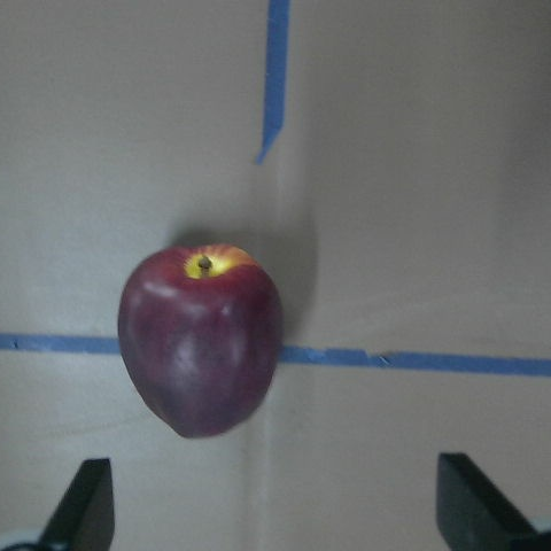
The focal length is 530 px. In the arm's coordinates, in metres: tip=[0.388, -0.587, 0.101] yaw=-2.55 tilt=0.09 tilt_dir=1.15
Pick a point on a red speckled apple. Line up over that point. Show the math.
Red speckled apple: pixel (200, 320)
Spot straight below the gripper: (272, 379)
Error right in the picture: about -0.029 m
Error up in the picture: about 0.030 m
Picture right, in the arm's axes = (cos(yaw), sin(yaw)) = (cos(-2.55), sin(-2.55)) = (-0.830, -0.558)
Picture up, in the arm's axes = (-sin(yaw), cos(yaw)) = (0.558, -0.830)
Move = error right * picture right + error up * picture up = -0.029 * (-0.830, -0.558) + 0.030 * (0.558, -0.830) = (0.041, -0.009) m
Target = tip + move = (0.388, -0.587) + (0.041, -0.009) = (0.429, -0.596) m
Distance to move = sqrt(0.041^2 + (-0.009)^2) = 0.042 m
Lined up to begin with (within 0.02 m)? 0.042 >= 0.02, so no
